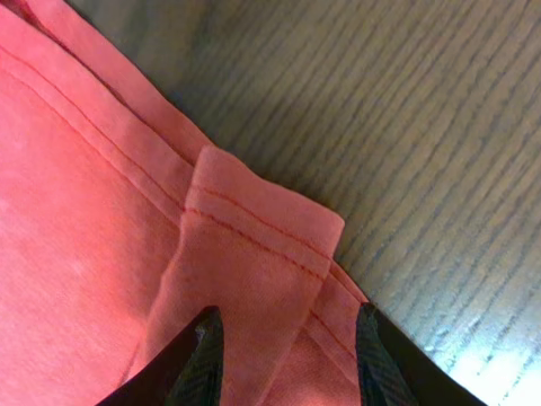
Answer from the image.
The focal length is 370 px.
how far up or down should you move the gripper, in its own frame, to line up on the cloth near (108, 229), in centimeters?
up by 0.9

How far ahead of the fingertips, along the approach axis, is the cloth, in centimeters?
4.0

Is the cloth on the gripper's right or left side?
left

